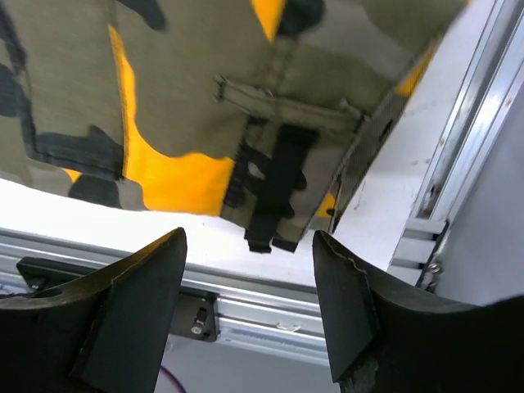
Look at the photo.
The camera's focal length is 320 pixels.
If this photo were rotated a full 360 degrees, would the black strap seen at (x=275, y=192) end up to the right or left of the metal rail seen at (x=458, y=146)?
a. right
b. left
b
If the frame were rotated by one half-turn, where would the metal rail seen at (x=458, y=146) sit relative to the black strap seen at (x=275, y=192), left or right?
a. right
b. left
b
